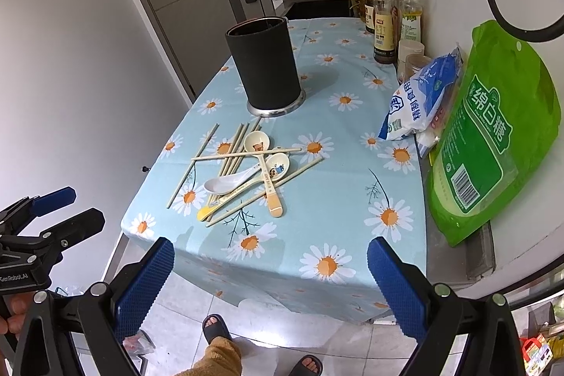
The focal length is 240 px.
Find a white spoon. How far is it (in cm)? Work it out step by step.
Location: (220, 185)
Opposite edges: (206, 190), (253, 174)
Apparent span = sqrt((253 - 206)^2 + (190 - 174)^2) = 50 px
Real span: about 7.3 cm
Depth = focal length * real span / apparent span = 240 * 7.3 / 50 = 35.0 cm
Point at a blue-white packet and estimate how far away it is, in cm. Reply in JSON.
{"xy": [414, 104], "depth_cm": 30.7}
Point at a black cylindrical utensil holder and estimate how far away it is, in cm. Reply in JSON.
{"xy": [261, 48], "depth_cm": 33.6}
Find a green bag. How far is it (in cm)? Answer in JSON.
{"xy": [473, 148], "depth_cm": 16.8}
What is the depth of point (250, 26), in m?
0.384
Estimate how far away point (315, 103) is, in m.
0.431
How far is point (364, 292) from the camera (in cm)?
24.9
